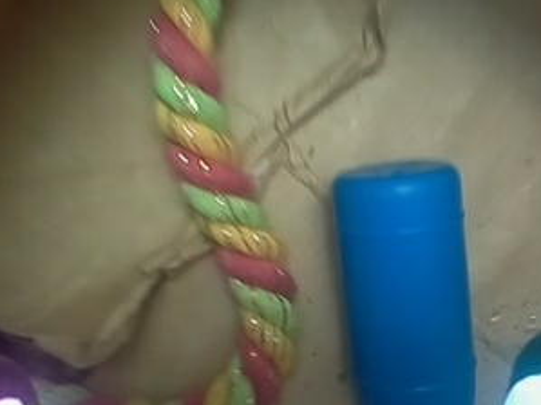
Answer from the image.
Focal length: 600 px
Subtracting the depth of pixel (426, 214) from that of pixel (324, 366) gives 3.3 cm.
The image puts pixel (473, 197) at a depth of 17.5 cm.
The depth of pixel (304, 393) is 17.8 cm.
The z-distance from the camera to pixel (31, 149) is 17.9 cm.
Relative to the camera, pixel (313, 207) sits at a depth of 17.7 cm.
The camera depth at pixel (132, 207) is 17.8 cm.
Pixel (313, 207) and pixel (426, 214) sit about 4.1 cm from each other.
